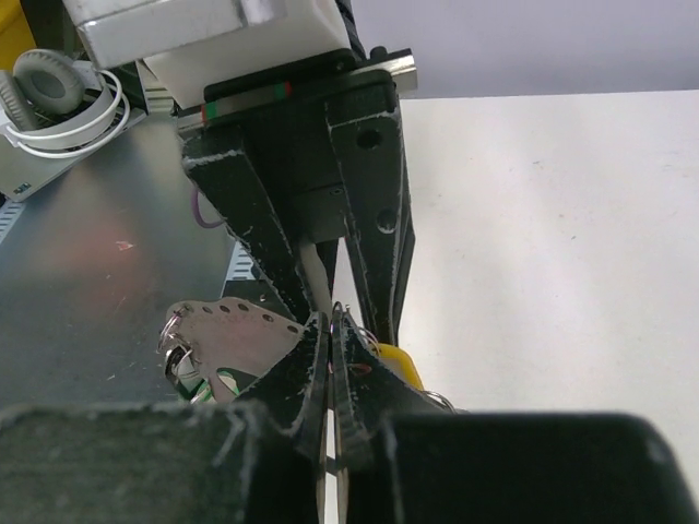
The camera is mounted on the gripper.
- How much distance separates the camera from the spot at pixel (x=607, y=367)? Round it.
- Looks like 45 centimeters.
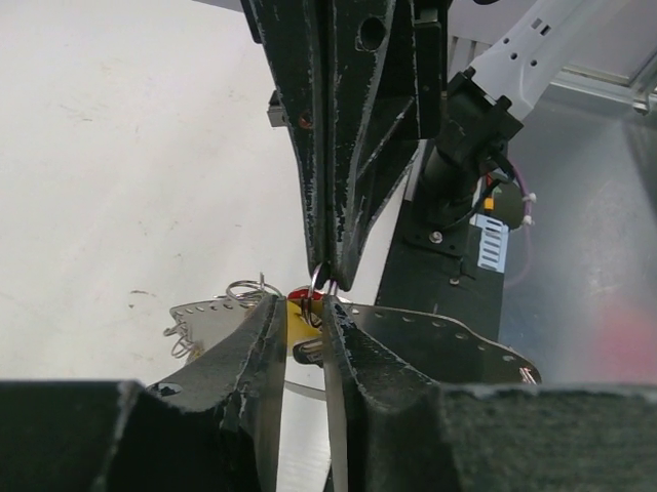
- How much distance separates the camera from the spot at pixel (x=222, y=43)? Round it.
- Looks like 65 centimeters.
